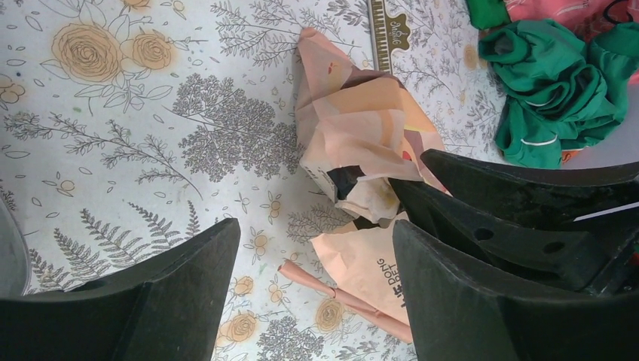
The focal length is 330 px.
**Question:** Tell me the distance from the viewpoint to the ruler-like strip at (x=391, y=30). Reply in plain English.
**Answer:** Looks like 0.374 meters.

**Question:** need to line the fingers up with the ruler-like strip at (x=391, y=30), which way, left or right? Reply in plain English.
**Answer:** I'm going with right.

